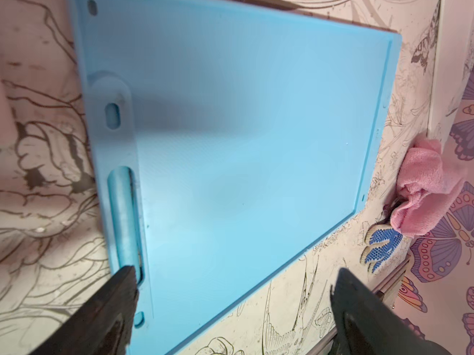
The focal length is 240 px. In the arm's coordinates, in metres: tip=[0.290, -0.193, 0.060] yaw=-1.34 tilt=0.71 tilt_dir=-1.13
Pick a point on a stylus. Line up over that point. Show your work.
Stylus: at (124, 216)
Going straight down, the gripper lands at: (177, 219)
Gap right in the image ~ -0.025 m
Gap up in the image ~ 0.012 m
Image right, in the arm's axes = (cos(yaw), sin(yaw)) = (cos(-1.34), sin(-1.34)) = (0.229, -0.973)
Image up, in the arm's axes = (-sin(yaw), cos(yaw)) = (0.973, 0.229)
Move = gap right * image right + gap up * image up = -0.025 * (0.229, -0.973) + 0.012 * (0.973, 0.229) = (0.006, 0.027) m
Target = tip + move = (0.290, -0.193) + (0.006, 0.027) = (0.296, -0.166) m
Distance to move = sqrt(0.006**2 + 0.027**2) = 0.028 m
Lined up before moving (within 0.02 m)? 0.028 >= 0.02, so no
